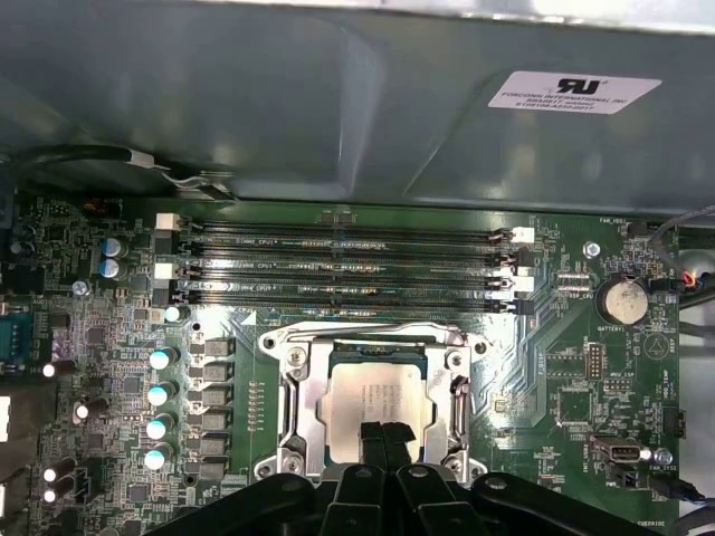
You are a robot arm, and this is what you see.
**Question:** Quick one: how much further out is the surface at (x=671, y=389) than the surface at (x=394, y=498)?
**Answer:** About 0.093 metres.

**Question:** What's the depth of the surface at (x=134, y=92) in this frame?
**Answer:** About 0.105 metres.

**Question:** Which is nearer to us in this shot, the surface at (x=250, y=450) or the surface at (x=80, y=169)?
**Answer:** The surface at (x=80, y=169).

**Question:** So which is further, the surface at (x=222, y=327) or the surface at (x=438, y=472)?
**Answer:** The surface at (x=222, y=327).

**Question:** Now find how far the surface at (x=134, y=92) is from the surface at (x=80, y=169).
**Answer:** About 0.070 metres.

**Question:** Can you measure the surface at (x=671, y=389) to the surface at (x=222, y=327)?
**Answer:** About 0.208 metres.

